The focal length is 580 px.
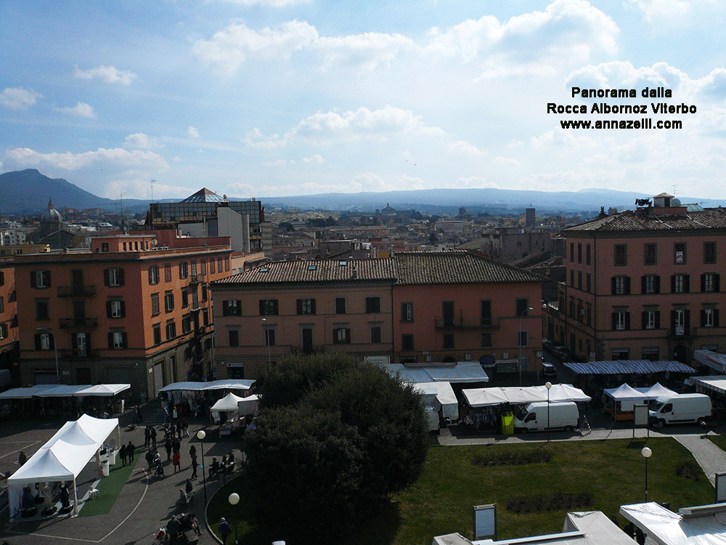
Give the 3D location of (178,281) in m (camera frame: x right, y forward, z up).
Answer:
(-15.06, 47.31, -0.74)

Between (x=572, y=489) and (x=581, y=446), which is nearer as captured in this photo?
(x=572, y=489)

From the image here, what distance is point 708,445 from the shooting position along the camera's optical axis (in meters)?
29.7

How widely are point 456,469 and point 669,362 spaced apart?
22.0 meters

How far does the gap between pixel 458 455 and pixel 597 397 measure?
43.1 ft

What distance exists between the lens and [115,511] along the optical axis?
969 inches

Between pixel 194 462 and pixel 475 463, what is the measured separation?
1361cm

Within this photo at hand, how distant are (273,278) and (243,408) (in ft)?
36.8

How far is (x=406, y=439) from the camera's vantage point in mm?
21922

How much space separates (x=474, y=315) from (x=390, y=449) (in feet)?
73.3

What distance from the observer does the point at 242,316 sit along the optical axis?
4278 cm

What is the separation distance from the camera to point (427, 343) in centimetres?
4253

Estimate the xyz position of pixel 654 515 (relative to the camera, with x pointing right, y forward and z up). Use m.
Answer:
(9.07, 17.98, -7.55)

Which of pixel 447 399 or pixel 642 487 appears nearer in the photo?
pixel 642 487

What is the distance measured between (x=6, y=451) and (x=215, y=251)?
25515 mm

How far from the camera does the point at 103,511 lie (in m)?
24.6

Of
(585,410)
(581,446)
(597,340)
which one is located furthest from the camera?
(597,340)

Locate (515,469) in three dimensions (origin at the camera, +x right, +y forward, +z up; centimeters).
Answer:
(719, 2733, -932)

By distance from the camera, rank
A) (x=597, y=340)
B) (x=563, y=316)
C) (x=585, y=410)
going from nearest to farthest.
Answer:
(x=585, y=410)
(x=597, y=340)
(x=563, y=316)

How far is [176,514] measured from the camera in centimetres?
2403

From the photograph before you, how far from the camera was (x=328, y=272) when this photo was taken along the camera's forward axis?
44000 mm

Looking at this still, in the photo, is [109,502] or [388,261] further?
[388,261]

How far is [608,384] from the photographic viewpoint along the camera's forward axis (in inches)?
1572
